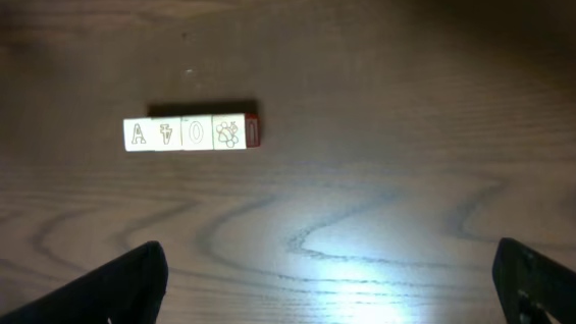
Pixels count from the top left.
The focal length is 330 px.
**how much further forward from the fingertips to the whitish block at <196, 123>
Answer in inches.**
It's 7.7 in.

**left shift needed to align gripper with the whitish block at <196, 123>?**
yes

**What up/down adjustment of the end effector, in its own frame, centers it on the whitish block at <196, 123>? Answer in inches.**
The gripper should go 1.1 in down.

